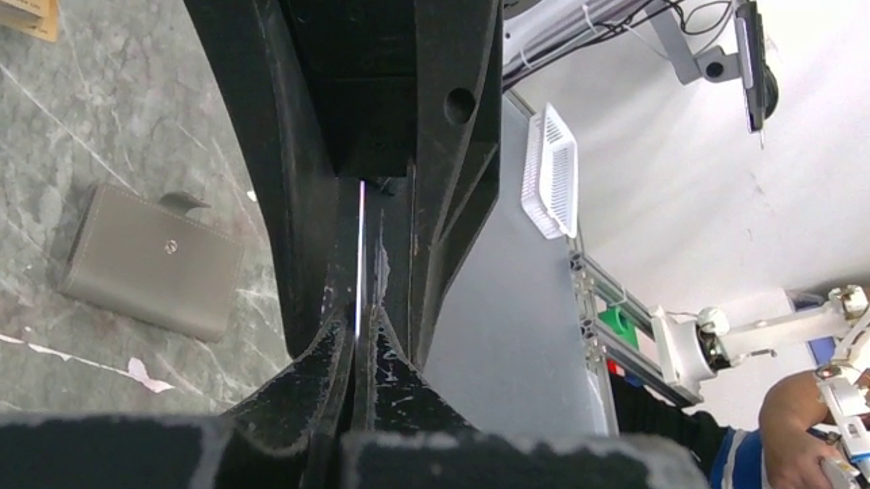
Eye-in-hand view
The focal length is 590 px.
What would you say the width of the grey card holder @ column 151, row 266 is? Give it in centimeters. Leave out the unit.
10.3

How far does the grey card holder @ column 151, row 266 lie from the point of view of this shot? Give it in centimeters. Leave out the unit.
36.4

